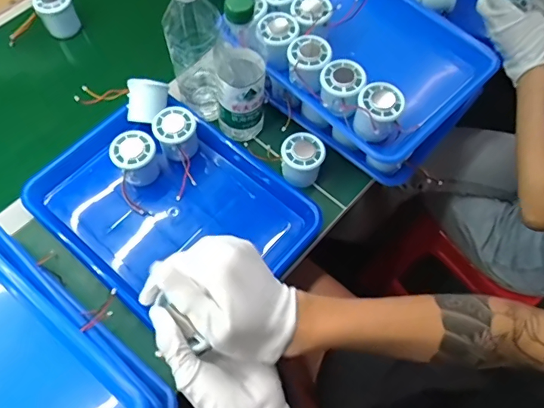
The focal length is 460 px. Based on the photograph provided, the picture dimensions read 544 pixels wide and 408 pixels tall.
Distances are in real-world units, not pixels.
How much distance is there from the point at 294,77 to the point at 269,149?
111 mm

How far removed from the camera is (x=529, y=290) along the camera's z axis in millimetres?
829

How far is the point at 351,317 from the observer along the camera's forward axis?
15.04 inches

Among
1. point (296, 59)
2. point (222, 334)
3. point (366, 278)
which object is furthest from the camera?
point (366, 278)

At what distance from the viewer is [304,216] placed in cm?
59.7

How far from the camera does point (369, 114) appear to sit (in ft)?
1.798

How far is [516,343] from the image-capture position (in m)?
0.389

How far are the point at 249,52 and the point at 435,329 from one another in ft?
1.300

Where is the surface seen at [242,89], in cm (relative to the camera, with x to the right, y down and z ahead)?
(-3.6, -14.1, 56.7)

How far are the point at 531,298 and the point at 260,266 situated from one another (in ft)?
2.272

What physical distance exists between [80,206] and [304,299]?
15.46 inches

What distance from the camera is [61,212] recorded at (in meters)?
0.622

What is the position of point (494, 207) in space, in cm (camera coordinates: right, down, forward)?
(40.3, 0.6, 83.0)

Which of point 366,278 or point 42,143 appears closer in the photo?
point 42,143

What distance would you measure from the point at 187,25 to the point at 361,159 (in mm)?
281

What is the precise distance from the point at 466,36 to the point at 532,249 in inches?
15.53

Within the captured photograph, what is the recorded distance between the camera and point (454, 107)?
0.544 meters

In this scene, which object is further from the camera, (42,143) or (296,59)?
(42,143)

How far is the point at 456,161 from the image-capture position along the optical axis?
853 mm

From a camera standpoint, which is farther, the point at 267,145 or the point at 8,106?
the point at 8,106

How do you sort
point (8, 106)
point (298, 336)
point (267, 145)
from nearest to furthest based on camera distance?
point (298, 336) < point (267, 145) < point (8, 106)

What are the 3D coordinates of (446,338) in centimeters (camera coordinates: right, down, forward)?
(14.8, 11.4, 38.8)

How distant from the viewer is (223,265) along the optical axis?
334mm
